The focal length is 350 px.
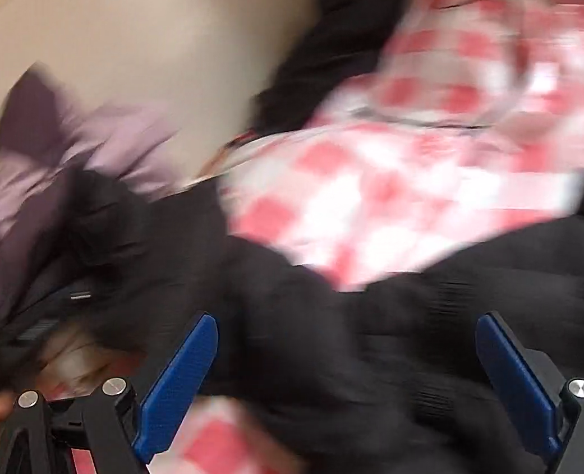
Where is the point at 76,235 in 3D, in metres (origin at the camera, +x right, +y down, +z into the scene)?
(-0.223, 0.001, 0.308)

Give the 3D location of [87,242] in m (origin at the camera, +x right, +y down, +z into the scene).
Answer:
(-0.205, 0.007, 0.304)

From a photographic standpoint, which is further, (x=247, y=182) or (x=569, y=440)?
(x=247, y=182)

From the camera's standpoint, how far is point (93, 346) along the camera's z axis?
0.325 m

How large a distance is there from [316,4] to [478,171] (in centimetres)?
54.9

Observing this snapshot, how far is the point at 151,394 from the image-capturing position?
3.14 inches

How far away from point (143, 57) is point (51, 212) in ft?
1.567

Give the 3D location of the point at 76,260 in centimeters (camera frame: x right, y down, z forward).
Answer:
(-23.7, 2.7, 32.7)

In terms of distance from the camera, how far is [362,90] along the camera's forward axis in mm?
620

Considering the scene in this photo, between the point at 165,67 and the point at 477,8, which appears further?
the point at 165,67

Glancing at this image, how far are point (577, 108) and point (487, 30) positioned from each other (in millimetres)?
237

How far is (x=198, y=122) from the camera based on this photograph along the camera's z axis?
0.723 meters

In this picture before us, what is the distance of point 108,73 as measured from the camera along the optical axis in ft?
1.929

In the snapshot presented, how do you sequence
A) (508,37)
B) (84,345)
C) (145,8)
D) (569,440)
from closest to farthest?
(569,440) < (84,345) < (508,37) < (145,8)

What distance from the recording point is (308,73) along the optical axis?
64.0 centimetres

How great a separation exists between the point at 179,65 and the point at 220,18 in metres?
0.148

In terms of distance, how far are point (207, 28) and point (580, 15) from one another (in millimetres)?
781

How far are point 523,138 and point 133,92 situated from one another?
716mm

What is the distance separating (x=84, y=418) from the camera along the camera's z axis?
0.064 meters

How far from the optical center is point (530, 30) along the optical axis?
41.6 cm

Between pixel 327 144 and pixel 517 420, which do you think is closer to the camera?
pixel 517 420

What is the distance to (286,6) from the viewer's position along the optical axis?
738 millimetres

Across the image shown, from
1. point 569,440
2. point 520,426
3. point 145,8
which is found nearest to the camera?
point 569,440
